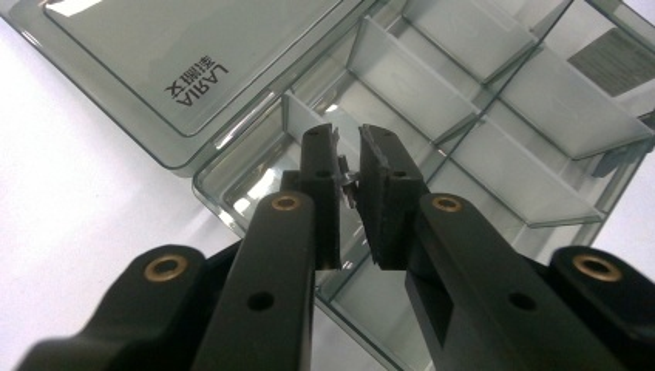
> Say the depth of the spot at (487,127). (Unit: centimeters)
14 cm
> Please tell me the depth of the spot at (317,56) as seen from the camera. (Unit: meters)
0.14 m
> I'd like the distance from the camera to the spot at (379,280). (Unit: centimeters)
16 cm
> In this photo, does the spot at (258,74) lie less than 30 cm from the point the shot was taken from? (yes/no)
yes
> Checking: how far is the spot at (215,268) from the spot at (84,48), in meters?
0.14 m
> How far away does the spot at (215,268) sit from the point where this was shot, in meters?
0.07 m
